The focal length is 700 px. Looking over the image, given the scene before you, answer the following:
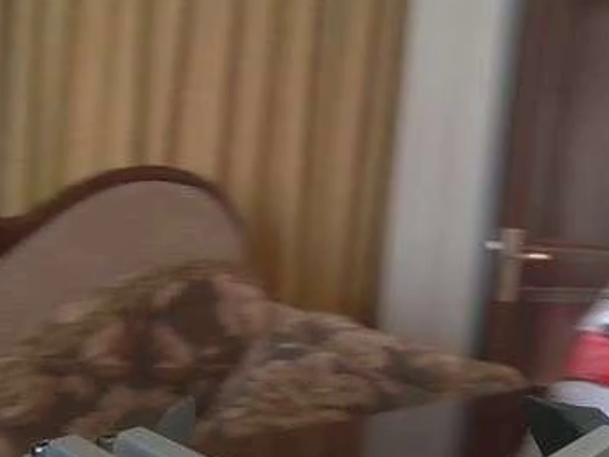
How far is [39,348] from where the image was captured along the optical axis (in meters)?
1.45

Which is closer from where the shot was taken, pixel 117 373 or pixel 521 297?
pixel 117 373

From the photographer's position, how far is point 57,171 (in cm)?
228.1

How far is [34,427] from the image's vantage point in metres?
1.38

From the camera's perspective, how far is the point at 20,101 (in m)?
2.15

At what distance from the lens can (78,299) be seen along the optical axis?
1.59m

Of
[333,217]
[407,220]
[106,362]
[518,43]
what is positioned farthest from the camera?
[333,217]

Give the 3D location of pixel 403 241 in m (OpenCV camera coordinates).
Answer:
(0.370, 0.050, 2.571)

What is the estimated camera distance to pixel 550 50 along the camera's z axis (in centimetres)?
221.4

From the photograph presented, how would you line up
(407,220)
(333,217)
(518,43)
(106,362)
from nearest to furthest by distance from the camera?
(106,362) < (518,43) < (407,220) < (333,217)

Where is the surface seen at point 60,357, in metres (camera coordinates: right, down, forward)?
(-0.510, 0.272, 1.456)

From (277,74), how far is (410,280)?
96.5 centimetres

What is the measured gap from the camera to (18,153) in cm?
216.3

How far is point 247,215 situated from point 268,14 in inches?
30.69

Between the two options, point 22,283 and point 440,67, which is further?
point 440,67

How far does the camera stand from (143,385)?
1.53 m

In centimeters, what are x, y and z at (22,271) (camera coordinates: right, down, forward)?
(-66.6, 10.2, 164.7)

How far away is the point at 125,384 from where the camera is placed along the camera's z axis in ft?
4.96

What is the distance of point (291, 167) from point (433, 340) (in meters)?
0.90

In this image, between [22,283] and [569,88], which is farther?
[569,88]

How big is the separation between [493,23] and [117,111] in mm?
1290

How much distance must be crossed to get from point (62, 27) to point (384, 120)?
1425 mm

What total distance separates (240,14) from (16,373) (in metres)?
1.68
